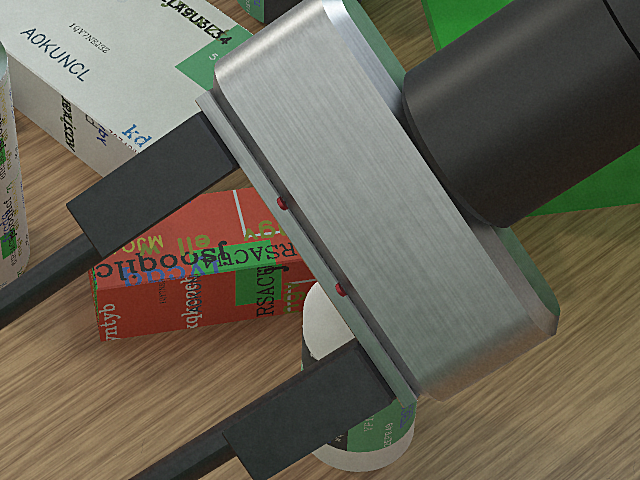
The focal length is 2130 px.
The distance between the camera and pixel (70, 85) comes out to 1024 mm.
The distance between the camera and pixel (466, 276) comes out to 680 mm.
The distance between the camera and pixel (5, 72) comes out to 902 mm.
The distance between the camera and pixel (311, 297) comes out to 883 mm.
The distance between the camera and pixel (434, 175) comes out to 675 mm.
The distance between the camera and pixel (91, 119) comes out to 1012 mm.
Seen from the camera, pixel (352, 18) lies at a depth of 676 mm.
